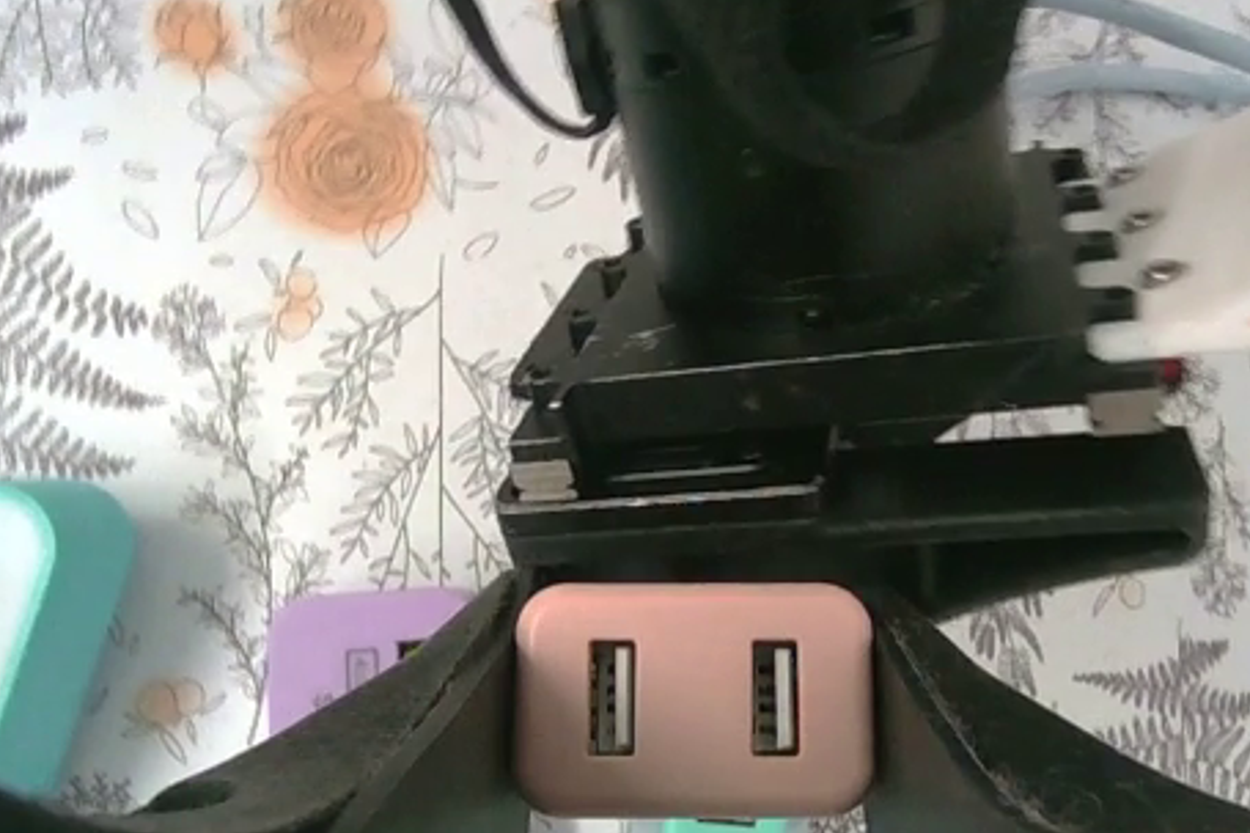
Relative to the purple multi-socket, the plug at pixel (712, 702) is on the right in the image.
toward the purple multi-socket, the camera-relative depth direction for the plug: farther
